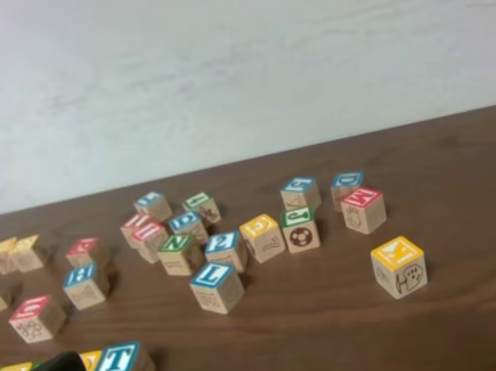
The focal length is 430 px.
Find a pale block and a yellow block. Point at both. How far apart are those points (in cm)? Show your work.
Pale block: pixel (37, 318), depth: about 38.7 cm
Yellow block: pixel (398, 250), depth: about 32.5 cm
Offset across the image: about 31.6 cm
Depth offset = 38.7 - 32.5 = 6.2 cm
Distance = sqrt(offset across the image^2 + depth offset^2) = sqrt(31.6^2 + 6.2^2) = 32.2 cm
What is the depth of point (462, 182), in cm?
43.6
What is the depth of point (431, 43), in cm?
53.0
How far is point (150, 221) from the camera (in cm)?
48.8
